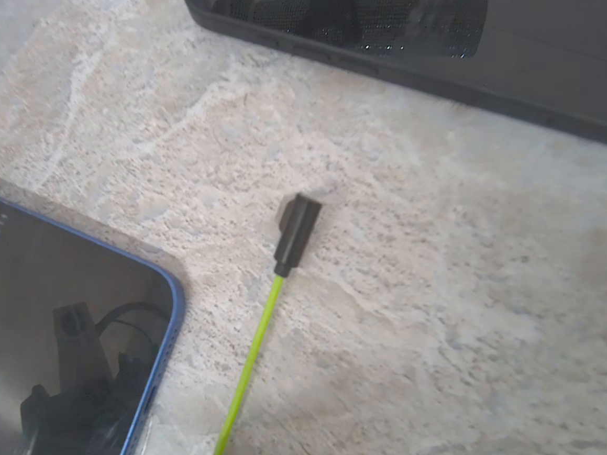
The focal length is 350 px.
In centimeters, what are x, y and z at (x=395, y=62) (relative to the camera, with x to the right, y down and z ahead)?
(2.4, -4.2, 11.1)

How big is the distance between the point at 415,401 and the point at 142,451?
0.082 meters

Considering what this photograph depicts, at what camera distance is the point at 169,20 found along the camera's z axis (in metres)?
0.130

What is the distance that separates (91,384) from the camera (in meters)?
0.093

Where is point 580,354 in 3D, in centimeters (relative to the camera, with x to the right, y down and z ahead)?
(6.8, 3.0, 9.8)

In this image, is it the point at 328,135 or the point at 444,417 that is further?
the point at 328,135

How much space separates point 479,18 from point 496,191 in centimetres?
4.4

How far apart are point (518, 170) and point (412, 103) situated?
0.109ft

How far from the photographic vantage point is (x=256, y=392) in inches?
3.85

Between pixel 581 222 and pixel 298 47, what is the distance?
89mm

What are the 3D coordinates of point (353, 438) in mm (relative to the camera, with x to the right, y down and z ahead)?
(14, 54, 94)

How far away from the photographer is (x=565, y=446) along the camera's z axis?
0.093 m

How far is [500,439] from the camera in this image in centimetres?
9.3

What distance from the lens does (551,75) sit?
0.108m

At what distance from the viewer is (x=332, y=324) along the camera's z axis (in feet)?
0.333

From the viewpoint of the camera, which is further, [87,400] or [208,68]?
[208,68]

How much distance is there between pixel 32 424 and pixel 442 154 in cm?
14.5

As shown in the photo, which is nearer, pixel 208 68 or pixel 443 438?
pixel 443 438

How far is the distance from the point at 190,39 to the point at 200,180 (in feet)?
0.160

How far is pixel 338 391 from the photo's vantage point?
0.097 meters

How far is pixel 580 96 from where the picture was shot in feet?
0.349
